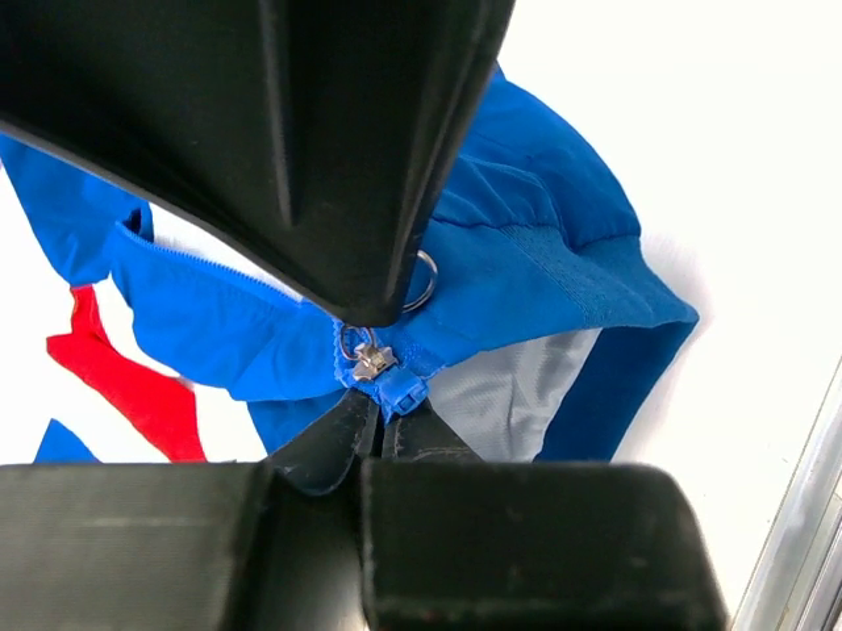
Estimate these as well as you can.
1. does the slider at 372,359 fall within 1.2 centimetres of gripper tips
Nope.
